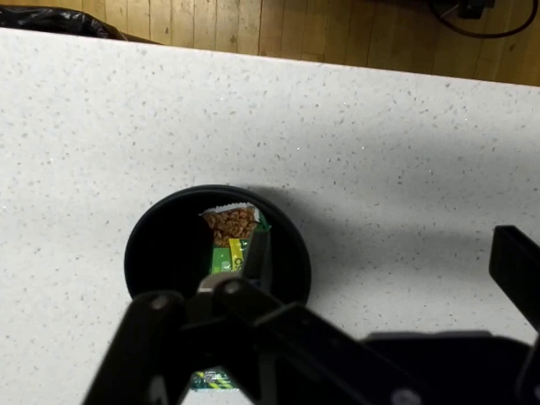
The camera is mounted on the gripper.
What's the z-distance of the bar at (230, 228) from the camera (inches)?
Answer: approximately 12.4 inches
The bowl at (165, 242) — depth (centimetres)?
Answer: approximately 31.4 centimetres
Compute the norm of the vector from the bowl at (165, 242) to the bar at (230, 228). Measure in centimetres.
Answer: approximately 4.9 centimetres
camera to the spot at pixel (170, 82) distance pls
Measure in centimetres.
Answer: approximately 29.7 centimetres
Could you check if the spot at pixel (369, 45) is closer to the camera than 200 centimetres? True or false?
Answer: true
